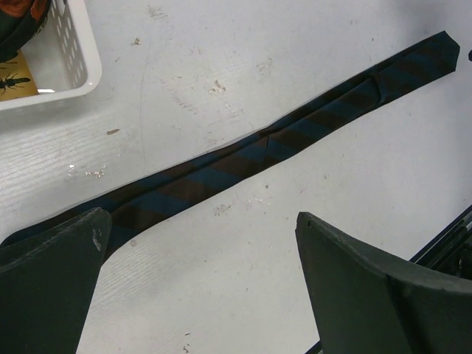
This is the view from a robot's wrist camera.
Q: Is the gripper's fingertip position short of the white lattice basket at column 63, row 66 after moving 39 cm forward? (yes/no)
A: no
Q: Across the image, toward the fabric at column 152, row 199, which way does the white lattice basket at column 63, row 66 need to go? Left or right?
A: right
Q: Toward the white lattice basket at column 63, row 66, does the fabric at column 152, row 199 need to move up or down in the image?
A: up
